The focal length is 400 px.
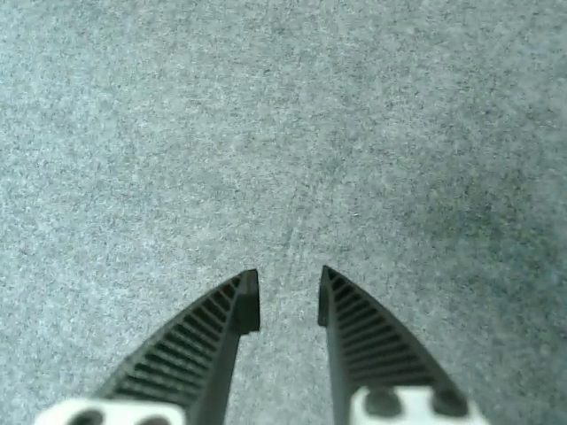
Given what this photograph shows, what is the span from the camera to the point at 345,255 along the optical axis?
0.895 feet

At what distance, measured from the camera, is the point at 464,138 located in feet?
0.905

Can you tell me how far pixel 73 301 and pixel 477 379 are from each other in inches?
10.97

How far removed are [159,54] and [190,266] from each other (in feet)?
0.498

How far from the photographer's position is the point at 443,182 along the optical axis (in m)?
0.277

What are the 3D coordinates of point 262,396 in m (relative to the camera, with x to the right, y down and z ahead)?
(-0.008, 0.122, 0.264)

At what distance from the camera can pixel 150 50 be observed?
11.34 inches

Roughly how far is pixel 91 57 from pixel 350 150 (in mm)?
194

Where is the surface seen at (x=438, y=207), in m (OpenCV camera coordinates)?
(0.112, -0.001, 0.277)

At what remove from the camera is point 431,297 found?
0.901 feet

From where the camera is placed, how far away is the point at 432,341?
0.895 ft

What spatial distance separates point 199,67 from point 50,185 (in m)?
0.135

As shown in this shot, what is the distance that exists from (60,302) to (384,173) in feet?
0.782

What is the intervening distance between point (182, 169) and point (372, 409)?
0.756 ft

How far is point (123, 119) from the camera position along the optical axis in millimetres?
281

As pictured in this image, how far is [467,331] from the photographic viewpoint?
27.3 cm

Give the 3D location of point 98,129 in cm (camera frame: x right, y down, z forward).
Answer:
(-12.3, -5.5, 28.1)

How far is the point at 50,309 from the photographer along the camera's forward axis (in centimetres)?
27.6
